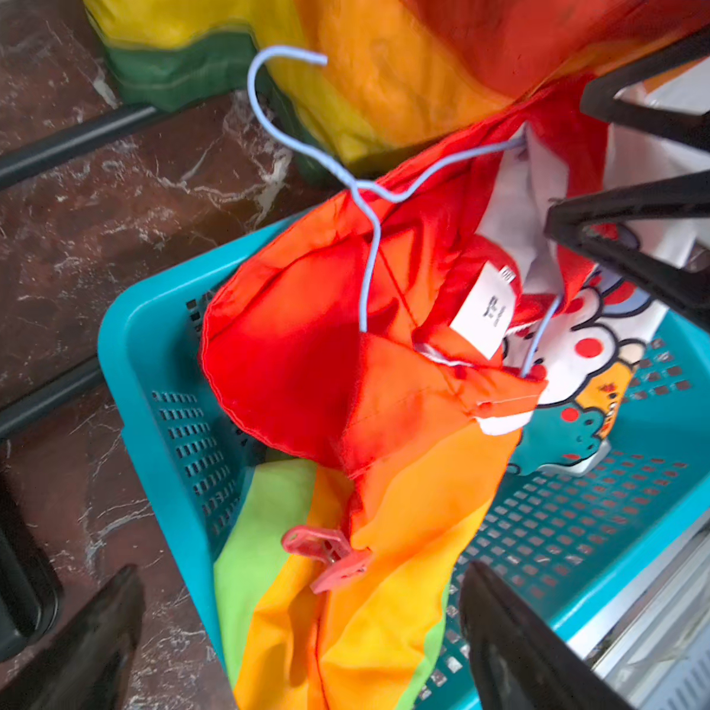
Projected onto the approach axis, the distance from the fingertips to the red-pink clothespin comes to 6.1 centimetres.
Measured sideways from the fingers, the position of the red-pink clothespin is 0.8 centimetres to the right.
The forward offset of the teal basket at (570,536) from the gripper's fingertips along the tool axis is 11.8 centimetres.
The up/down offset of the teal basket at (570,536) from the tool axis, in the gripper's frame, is 12.9 centimetres down.
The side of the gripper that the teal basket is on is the right.
